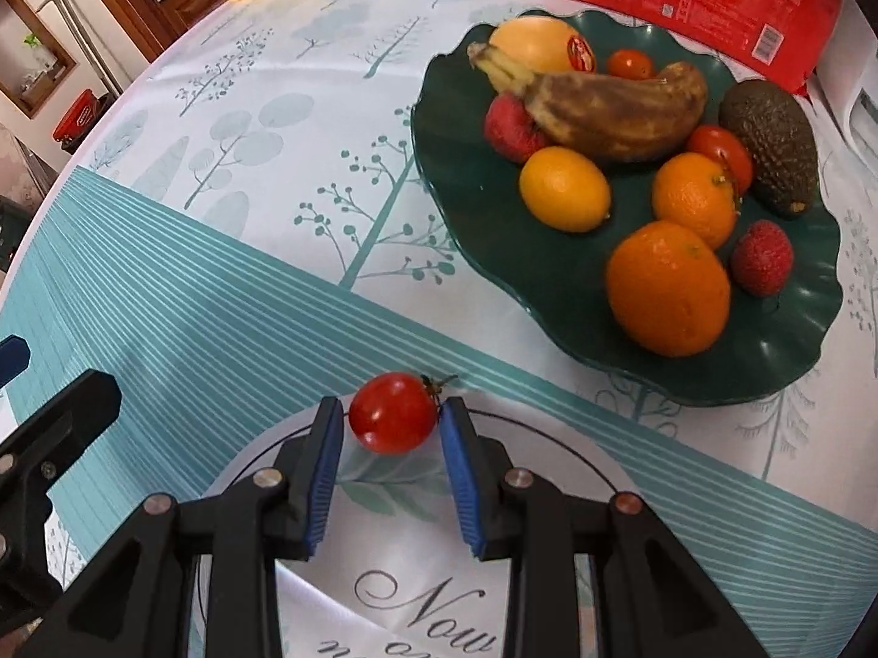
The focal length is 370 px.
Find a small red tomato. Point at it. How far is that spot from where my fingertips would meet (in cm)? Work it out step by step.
Where the fingertips would meet: at (394, 412), depth ≈ 12.9 cm
Small red tomato: at (393, 411), depth ≈ 11.2 cm
Ahead = object depth - fingertip depth = 11.2 - 12.9 = -1.7 cm
Right of the fingertips ≈ -0.1 cm
Down from the fingertips ≈ -0.5 cm
Total distance = √(ahead² + right² + down²) = √((-1.7)² + (-0.1)² + (-0.5)²) = 1.8 cm
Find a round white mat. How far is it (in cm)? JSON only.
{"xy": [421, 591], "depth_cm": 10.7}
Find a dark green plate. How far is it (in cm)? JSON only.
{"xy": [512, 287], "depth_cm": 10.9}
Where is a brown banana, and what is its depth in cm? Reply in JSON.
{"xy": [603, 110], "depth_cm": 10.3}
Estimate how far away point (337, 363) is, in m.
0.144
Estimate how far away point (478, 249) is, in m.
0.122
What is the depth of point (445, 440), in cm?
10.9
